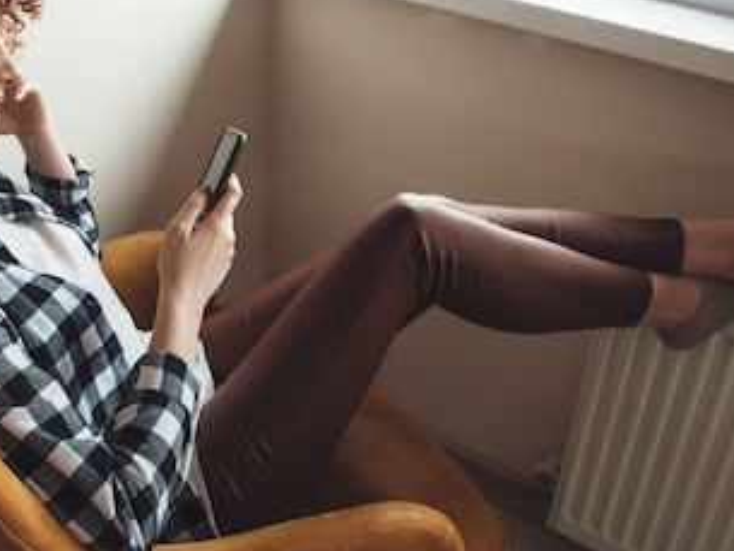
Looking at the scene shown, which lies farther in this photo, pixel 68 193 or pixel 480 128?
pixel 480 128

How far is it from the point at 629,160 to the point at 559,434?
0.51 meters

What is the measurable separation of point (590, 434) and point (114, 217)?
2.68 ft

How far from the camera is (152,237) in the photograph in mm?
1422

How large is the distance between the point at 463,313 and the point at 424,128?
46 centimetres

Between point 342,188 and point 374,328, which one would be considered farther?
point 342,188

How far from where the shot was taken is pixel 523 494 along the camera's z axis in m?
1.84

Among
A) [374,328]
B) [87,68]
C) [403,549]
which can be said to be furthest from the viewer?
[87,68]

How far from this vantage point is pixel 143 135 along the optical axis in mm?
1577

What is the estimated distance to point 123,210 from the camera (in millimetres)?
1601

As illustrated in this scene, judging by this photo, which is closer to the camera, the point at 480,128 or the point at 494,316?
the point at 494,316

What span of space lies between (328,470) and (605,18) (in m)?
0.73

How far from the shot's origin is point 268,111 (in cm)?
185

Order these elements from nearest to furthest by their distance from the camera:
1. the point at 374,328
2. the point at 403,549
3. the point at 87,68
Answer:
the point at 403,549 → the point at 374,328 → the point at 87,68

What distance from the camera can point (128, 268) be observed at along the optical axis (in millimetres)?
1382

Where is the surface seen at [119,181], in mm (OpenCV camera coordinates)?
(-400, -151, 1563)

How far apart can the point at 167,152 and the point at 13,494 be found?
0.91 metres

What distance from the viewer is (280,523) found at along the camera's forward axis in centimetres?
109

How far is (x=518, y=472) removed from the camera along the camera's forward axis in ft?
5.99

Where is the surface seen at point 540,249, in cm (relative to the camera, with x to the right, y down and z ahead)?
(22, -3, 129)

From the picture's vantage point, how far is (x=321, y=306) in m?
1.20

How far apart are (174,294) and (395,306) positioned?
0.29 metres

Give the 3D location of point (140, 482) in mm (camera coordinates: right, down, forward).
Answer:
(-215, 196, 926)
